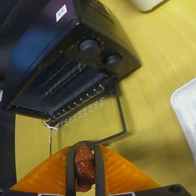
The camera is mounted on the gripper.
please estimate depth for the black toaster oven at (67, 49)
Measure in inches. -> 11.0 in
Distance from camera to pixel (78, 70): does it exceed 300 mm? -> yes
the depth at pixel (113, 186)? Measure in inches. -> 3.3 in
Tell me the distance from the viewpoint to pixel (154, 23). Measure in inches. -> 14.8 in
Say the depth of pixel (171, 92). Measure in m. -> 0.313 m
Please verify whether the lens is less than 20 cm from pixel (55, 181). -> yes
